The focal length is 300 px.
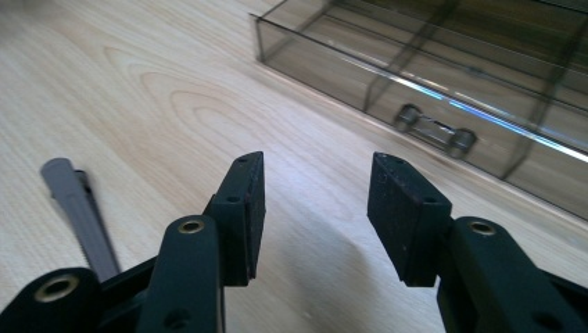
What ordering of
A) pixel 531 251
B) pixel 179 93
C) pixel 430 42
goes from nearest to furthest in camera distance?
pixel 531 251
pixel 179 93
pixel 430 42

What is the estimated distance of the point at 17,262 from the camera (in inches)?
4.72

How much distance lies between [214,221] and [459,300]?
5.5 centimetres

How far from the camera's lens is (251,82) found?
0.180 m

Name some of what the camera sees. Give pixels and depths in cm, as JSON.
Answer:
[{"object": "grey stick", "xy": [78, 208], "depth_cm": 12.6}]

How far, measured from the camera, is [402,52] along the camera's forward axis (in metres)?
0.191

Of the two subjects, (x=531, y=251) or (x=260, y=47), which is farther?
(x=260, y=47)

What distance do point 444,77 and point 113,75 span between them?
203 millimetres

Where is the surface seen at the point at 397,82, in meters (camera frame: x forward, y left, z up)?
(0.175, -0.060, 0.049)

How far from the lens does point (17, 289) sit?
112mm

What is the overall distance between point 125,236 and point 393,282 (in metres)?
0.108

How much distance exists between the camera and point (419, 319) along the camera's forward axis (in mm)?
104

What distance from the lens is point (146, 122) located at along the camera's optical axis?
6.43 inches

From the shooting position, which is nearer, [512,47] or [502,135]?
[502,135]

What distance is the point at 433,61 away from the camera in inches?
7.28

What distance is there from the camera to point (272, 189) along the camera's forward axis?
0.136m

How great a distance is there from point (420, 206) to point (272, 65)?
14.2 centimetres

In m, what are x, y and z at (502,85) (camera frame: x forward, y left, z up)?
(0.171, -0.120, 0.046)
